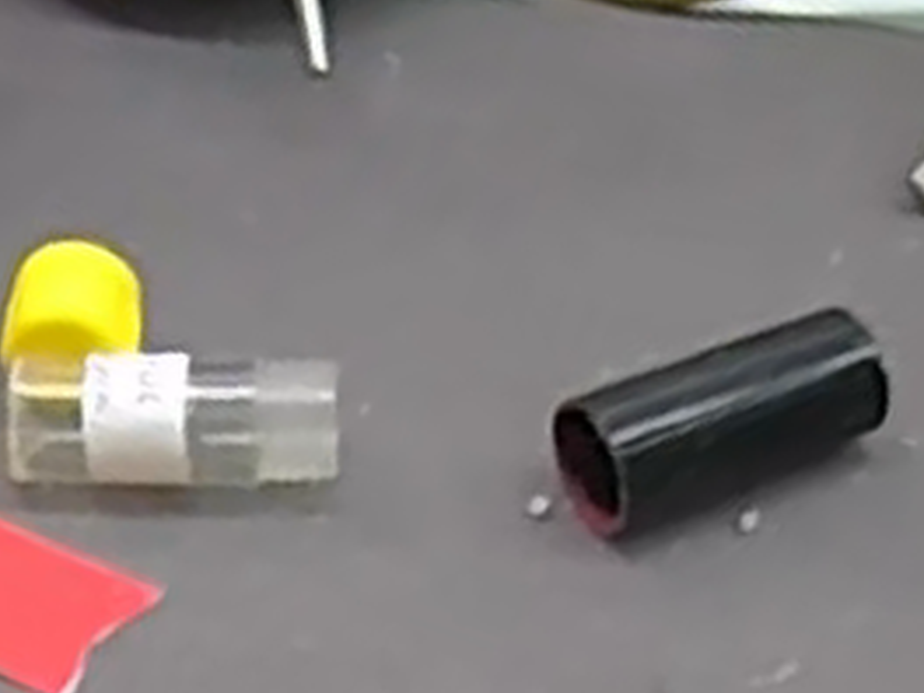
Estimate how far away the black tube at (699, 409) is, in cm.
28.0
